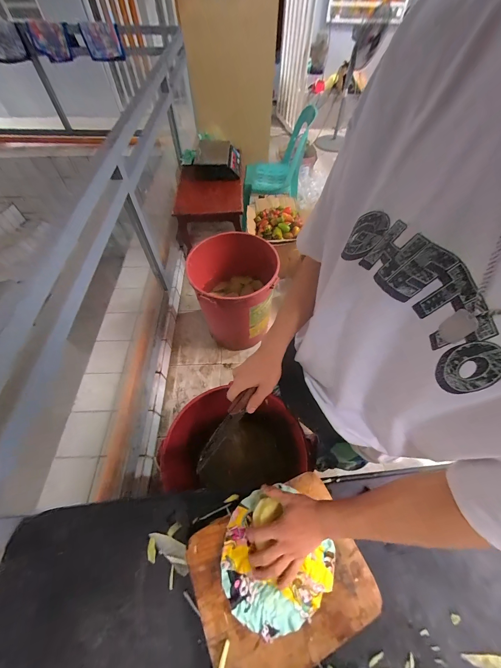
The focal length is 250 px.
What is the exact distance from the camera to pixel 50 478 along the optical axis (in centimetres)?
105.6

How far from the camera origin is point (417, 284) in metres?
0.232

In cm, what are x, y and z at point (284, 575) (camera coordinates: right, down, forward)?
(5.8, 41.4, 43.5)

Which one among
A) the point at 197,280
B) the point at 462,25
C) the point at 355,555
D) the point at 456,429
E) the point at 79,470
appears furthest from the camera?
the point at 197,280

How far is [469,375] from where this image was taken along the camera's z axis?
0.220 meters

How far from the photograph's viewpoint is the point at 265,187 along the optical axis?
186.0 cm

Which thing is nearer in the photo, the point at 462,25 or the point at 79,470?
the point at 462,25

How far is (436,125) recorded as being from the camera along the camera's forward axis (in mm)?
189

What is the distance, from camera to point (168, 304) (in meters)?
1.622

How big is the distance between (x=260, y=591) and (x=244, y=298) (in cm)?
89.3

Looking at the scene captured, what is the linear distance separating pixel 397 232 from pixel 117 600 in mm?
729

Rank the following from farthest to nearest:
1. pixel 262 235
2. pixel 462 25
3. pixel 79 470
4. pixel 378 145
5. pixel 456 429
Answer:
pixel 262 235
pixel 79 470
pixel 456 429
pixel 378 145
pixel 462 25

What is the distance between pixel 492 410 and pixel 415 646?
50.6cm

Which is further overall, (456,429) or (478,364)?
(456,429)

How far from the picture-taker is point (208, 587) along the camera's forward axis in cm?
44.5

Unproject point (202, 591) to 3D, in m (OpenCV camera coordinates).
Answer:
(-0.083, 0.447, 0.441)

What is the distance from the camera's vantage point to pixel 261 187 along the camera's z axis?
1856 millimetres

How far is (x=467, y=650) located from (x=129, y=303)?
176.2 cm

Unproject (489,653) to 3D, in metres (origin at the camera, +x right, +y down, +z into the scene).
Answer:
(0.390, 0.522, 0.416)

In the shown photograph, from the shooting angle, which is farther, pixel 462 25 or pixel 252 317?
pixel 252 317

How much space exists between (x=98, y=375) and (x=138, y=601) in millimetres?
1097

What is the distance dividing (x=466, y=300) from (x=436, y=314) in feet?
0.100

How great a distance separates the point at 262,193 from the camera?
1.869 metres
